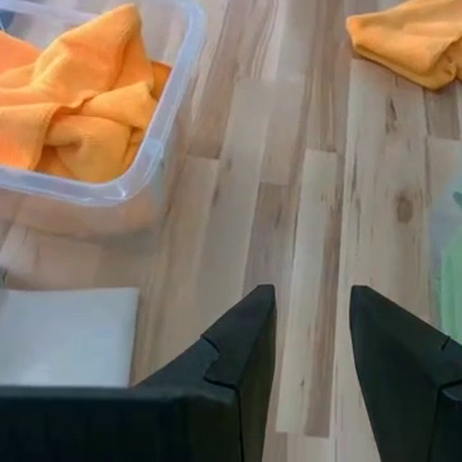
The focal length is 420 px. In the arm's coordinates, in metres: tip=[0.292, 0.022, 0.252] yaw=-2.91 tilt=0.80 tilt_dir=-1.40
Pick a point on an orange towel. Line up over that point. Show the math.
Orange towel: at (44, 111)
Spot straight below the gripper: (275, 395)
Offset right in the picture ≈ -0.161 m
Offset up in the picture ≈ 0.164 m
Picture right, in the arm's axes = (cos(yaw), sin(yaw)) = (cos(-2.91), sin(-2.91)) = (-0.973, -0.230)
Picture up, in the arm's axes = (-sin(yaw), cos(yaw)) = (0.230, -0.973)
Move = offset right × picture right + offset up × picture up = -0.161 × (-0.973, -0.230) + 0.164 × (0.230, -0.973) = (0.194, -0.123) m
New position = tip + move = (0.292, 0.022) + (0.194, -0.123) = (0.486, -0.101) m
Length of the move = √(0.194² + (-0.123)²) = 0.230 m
Lined up before moving (within 0.02 m)? 0.230 ≥ 0.02, so no
